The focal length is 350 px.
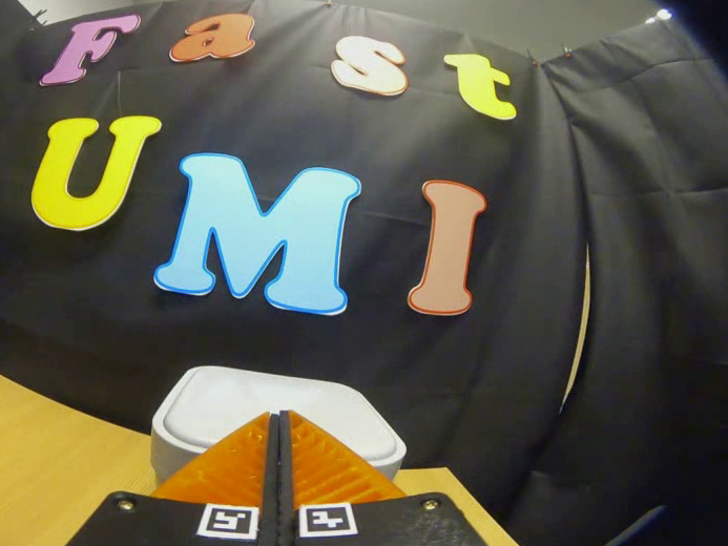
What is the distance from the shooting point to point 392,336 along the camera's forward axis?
65.3 centimetres

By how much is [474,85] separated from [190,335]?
37.22 inches

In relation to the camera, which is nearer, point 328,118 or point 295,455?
point 295,455

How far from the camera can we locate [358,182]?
24.42 inches

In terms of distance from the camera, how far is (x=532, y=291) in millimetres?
708

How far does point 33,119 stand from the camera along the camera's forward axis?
42.8cm

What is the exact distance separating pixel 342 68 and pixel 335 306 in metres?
0.61

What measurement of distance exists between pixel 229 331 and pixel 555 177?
85.3 cm

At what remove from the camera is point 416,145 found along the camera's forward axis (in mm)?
668

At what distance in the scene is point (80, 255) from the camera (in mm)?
484

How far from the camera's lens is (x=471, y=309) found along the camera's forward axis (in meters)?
0.70

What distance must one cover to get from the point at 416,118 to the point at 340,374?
2.090 ft

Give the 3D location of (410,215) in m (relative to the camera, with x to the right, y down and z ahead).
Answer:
(0.095, -0.126, 0.652)

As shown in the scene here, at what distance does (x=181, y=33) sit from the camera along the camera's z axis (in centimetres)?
56.5

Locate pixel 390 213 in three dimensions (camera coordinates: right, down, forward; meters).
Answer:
(0.054, -0.128, 0.640)

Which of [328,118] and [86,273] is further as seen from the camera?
[328,118]

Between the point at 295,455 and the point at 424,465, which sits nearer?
the point at 295,455

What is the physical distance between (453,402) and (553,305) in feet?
1.12

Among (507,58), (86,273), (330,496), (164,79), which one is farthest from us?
(507,58)

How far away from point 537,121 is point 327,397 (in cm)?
90.6

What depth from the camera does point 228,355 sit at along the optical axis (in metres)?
0.56

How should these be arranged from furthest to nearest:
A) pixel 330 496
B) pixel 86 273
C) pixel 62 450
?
pixel 86 273, pixel 62 450, pixel 330 496

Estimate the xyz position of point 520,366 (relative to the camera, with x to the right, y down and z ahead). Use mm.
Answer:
(380, 241, 700)
